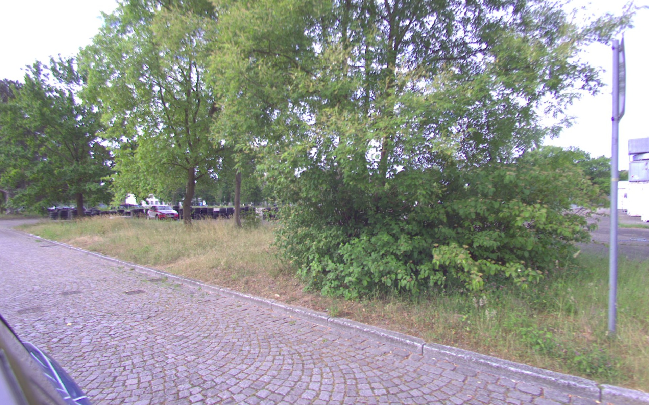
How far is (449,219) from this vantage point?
5.63m

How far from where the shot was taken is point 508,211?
4.60 meters

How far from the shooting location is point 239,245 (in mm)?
9717

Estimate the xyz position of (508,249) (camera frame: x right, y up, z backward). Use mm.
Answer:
(2784, -686, -4975)

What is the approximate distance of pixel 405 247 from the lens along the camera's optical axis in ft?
15.4

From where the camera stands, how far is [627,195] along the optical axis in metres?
3.38

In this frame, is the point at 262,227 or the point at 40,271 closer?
the point at 40,271

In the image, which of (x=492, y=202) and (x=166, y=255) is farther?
(x=166, y=255)

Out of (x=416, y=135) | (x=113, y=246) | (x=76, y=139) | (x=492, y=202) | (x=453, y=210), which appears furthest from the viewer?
(x=76, y=139)

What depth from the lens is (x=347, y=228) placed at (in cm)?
580

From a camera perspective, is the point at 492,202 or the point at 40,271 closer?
the point at 492,202

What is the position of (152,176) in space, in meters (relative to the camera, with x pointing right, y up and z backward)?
(-6.04, 0.88, -12.22)

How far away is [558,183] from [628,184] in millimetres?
1444

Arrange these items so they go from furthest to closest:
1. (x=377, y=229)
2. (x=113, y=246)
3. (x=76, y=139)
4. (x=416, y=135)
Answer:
(x=76, y=139)
(x=113, y=246)
(x=377, y=229)
(x=416, y=135)

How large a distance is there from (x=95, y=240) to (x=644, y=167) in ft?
130

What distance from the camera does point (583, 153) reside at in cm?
727

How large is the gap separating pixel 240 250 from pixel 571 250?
6996 millimetres

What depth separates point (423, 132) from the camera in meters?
3.87

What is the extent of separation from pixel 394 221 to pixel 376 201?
56 cm

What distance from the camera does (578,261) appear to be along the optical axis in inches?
194

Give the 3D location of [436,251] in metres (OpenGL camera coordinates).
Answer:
(1.76, -0.73, -5.07)

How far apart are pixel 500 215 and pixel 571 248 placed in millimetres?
1038

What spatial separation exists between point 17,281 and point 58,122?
60.7 feet
